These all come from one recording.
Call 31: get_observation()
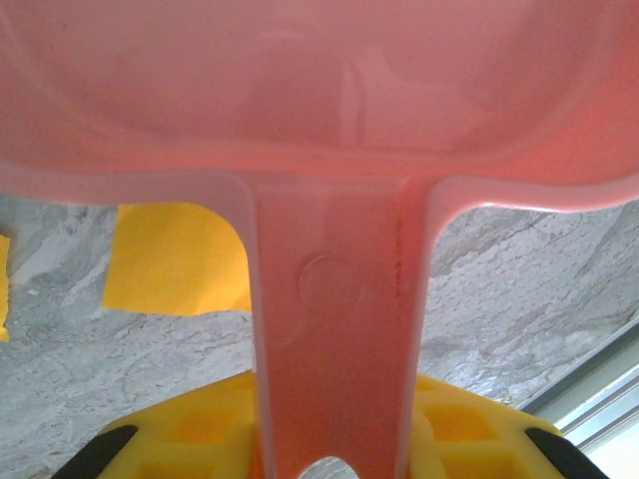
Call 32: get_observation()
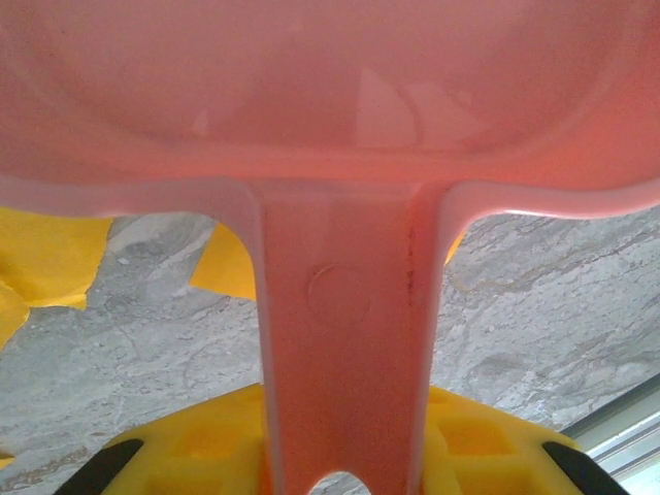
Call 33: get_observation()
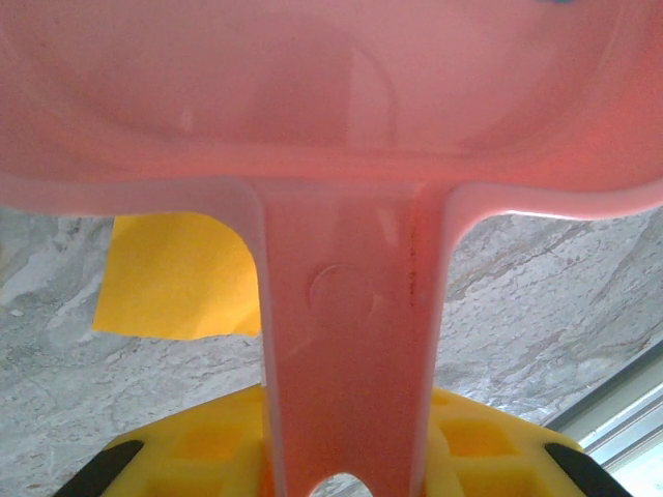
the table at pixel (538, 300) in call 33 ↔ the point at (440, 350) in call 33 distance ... 4 cm
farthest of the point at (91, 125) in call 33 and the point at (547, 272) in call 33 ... the point at (547, 272) in call 33
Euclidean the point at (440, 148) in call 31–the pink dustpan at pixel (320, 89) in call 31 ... 3 cm
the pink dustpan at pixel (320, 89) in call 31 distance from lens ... 9 cm
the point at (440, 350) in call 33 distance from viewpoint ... 16 cm
